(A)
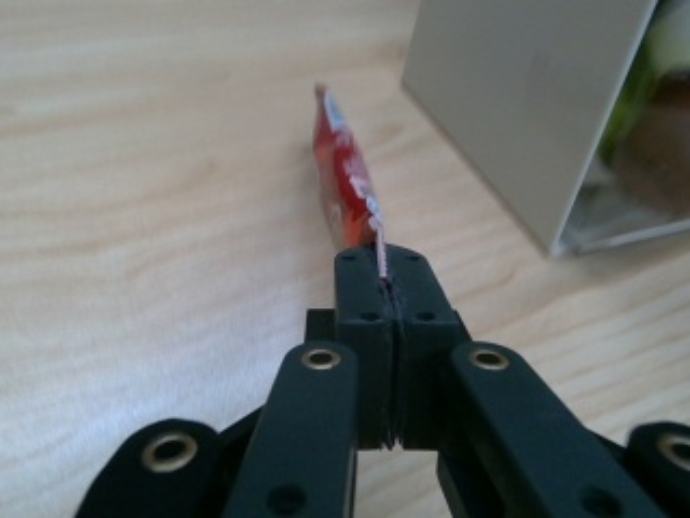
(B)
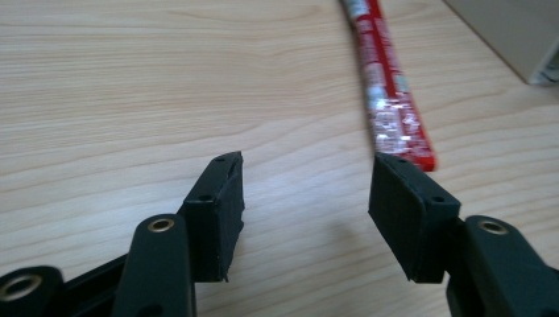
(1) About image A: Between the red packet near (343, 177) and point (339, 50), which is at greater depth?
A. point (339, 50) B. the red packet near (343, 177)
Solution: A
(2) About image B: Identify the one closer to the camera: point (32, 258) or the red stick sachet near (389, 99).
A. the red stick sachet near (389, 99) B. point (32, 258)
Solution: B
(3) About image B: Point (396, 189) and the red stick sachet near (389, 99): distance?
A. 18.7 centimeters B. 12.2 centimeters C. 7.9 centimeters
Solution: C
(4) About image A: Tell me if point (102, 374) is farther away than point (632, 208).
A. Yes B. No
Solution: B
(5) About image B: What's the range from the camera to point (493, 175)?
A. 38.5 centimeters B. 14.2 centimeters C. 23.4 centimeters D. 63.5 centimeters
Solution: B
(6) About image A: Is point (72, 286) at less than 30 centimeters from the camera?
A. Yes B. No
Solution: A
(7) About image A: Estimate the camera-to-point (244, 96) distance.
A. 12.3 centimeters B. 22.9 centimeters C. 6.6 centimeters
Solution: B
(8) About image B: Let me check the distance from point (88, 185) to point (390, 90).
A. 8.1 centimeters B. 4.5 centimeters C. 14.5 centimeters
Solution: C
